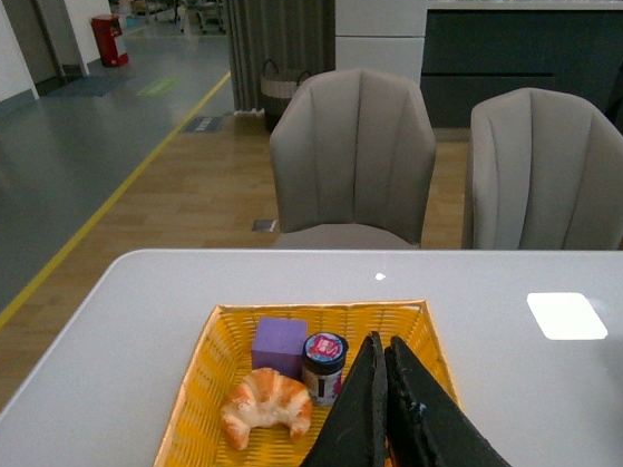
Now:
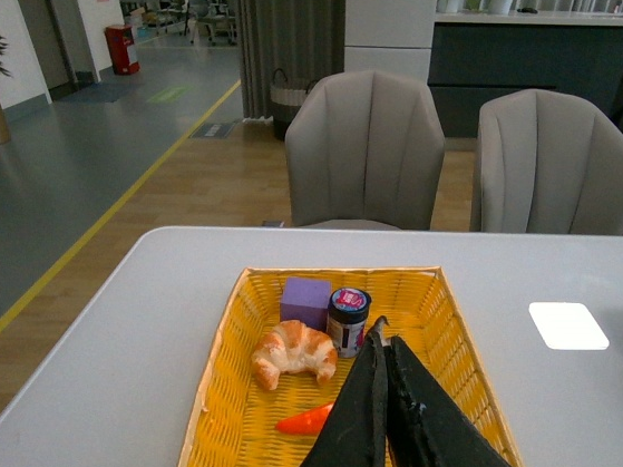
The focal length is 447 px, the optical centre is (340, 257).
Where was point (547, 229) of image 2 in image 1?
[542, 235]
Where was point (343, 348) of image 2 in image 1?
[320, 397]
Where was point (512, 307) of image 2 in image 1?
[502, 341]
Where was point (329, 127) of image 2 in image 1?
[314, 132]
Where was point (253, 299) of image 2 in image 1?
[225, 339]
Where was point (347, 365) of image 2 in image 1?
[323, 413]
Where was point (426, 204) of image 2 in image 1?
[417, 208]
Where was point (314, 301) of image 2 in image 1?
[288, 346]
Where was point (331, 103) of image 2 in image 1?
[317, 104]
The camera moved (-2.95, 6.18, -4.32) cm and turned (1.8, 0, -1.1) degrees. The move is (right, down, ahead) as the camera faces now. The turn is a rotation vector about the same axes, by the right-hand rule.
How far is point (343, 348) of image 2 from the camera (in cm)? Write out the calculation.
In image 1: (320, 397)
Lens distortion: small
With the camera's turn undone = (320, 397) rotated by (-1.8, 0, 1.1) degrees = (317, 412)
Shift in y = 412 - 348 = 64 px
Pixels from centre = 412 - 257 = 155 px
Depth = (focal length * move down - pixels from centre * move ahead) / shift = (447 * 6.18 - 155 * (-4.32)) / 64 = (2762.46 - (-669.6)) / 64 = 3432.06 / 64 = 53.6 cm
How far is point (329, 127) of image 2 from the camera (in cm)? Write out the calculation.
In image 1: (314, 132)
Lens distortion: small
With the camera's turn undone = (314, 132) rotated by (-1.8, 0, 1.1) degrees = (316, 147)
Shift in y = 147 - 127 = 20 px
Pixels from centre = 147 - 257 = -110 px
Depth = (focal length * move down - pixels from centre * move ahead) / shift = (447 * 6.18 - (-110) * (-4.32)) / 20 = (2762.46 - 475.2) / 20 = 2287.26 / 20 = 114.4 cm
